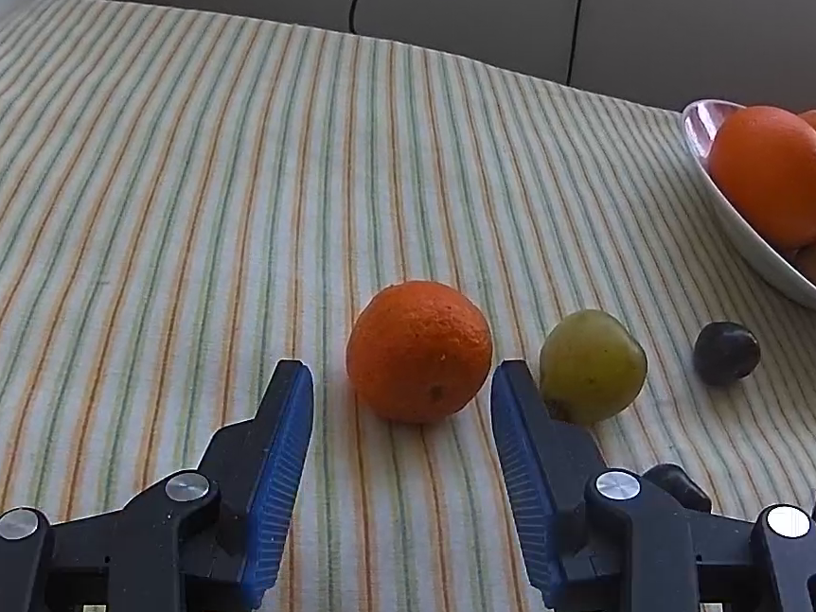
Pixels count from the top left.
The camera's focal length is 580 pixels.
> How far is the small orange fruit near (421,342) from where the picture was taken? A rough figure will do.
143 millimetres
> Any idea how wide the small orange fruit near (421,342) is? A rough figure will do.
37 millimetres
